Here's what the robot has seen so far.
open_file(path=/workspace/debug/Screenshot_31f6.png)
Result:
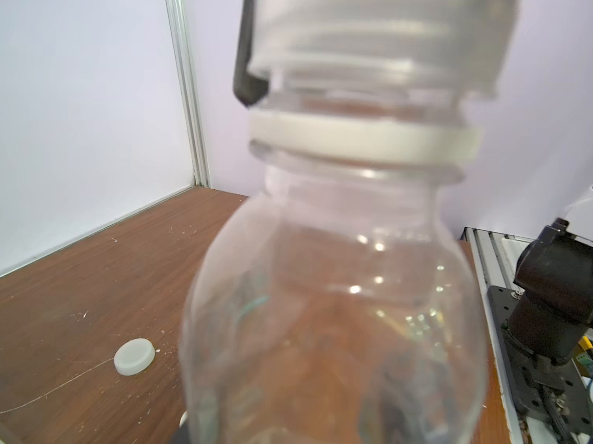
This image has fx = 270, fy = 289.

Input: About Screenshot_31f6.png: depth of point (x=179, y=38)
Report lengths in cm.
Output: 62.9 cm.
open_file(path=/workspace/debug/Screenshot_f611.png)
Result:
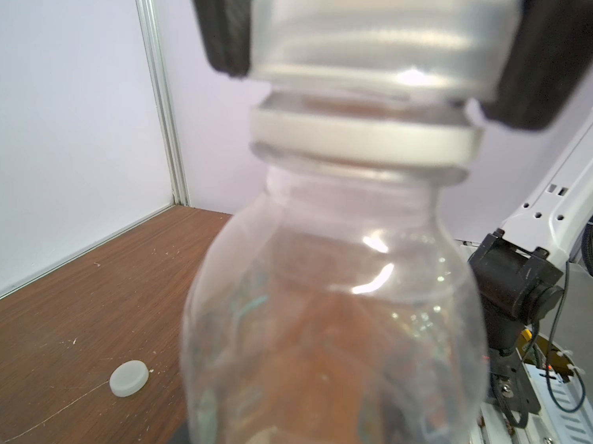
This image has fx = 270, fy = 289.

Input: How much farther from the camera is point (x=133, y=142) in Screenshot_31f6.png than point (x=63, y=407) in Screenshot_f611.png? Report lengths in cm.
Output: 31.4 cm.
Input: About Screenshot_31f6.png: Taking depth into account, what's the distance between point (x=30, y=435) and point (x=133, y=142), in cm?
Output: 52.0 cm.
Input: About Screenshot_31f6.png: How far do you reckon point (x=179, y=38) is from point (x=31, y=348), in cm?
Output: 62.1 cm.
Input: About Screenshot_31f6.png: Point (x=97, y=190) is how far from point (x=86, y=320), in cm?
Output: 30.6 cm.
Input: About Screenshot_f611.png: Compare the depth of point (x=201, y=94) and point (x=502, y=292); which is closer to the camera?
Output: Point (x=502, y=292).
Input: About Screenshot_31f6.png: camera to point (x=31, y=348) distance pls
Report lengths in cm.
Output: 31.0 cm.
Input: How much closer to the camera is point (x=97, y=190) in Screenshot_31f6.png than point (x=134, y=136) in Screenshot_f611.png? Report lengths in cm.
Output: 9.3 cm.
